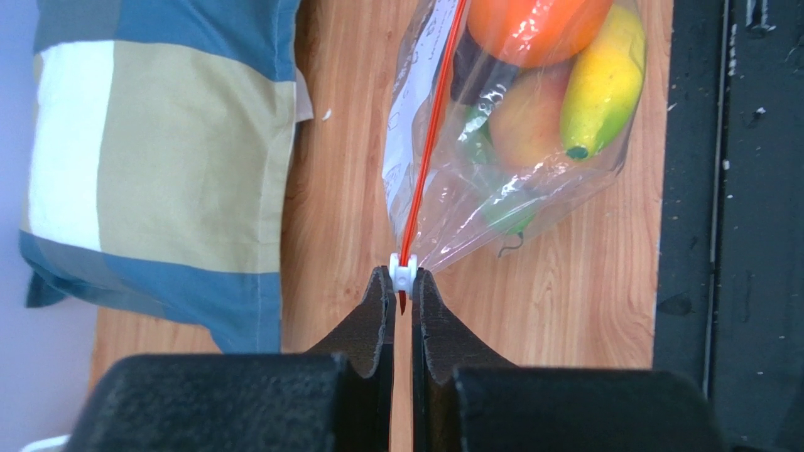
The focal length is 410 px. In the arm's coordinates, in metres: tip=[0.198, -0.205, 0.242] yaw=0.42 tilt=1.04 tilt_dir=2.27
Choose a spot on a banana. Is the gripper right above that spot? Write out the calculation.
Banana: pixel (607, 77)
Where the gripper would land: (519, 278)
Error right in the picture: about 0.071 m
Error up in the picture: about 0.098 m
Picture right, in the arm's axes = (cos(yaw), sin(yaw)) = (cos(0.42), sin(0.42)) = (0.913, 0.408)
Picture up, in the arm's axes = (-sin(yaw), cos(yaw)) = (-0.408, 0.913)
Move = error right * picture right + error up * picture up = 0.071 * (0.913, 0.408) + 0.098 * (-0.408, 0.913) = (0.025, 0.118) m
Goal = tip + move = (0.198, -0.205) + (0.025, 0.118) = (0.223, -0.087) m
Length of the move = sqrt(0.025^2 + 0.118^2) = 0.121 m
Lined up (within 0.02 m)? 0.121 >= 0.02, so no
